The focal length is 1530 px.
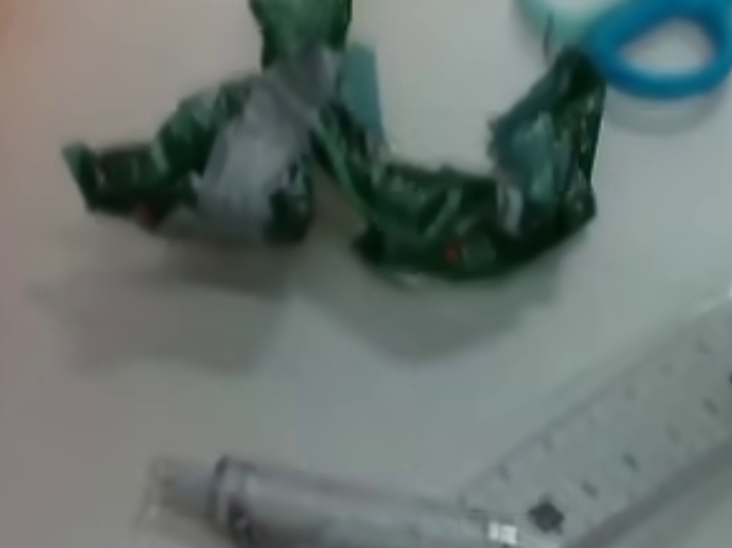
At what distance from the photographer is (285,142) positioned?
11.05 inches

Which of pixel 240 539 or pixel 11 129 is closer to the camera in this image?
pixel 240 539

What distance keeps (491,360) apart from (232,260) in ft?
0.177

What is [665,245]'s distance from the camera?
30.5 cm

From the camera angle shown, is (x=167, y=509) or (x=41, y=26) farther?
(x=41, y=26)

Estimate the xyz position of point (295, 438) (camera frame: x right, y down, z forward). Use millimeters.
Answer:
(-13, 30, 276)

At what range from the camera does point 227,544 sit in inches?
10.36

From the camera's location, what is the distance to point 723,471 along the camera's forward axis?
0.903ft

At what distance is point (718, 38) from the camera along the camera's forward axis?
333mm

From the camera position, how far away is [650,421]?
11.05 inches

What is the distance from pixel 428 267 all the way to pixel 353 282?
0.051ft

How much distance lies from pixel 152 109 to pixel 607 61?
0.313 ft

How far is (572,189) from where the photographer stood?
0.950ft

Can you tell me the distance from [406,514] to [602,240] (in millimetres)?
74

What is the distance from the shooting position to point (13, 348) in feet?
0.932

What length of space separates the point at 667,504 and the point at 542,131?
76mm

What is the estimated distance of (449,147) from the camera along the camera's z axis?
1.040ft

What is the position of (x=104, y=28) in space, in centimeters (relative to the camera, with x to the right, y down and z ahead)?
(-5.5, -5.2, 33.1)

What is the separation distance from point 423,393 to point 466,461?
16mm

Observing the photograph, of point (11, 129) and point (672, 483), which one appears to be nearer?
point (672, 483)

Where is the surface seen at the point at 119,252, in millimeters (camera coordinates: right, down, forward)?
(-47, -4, 298)
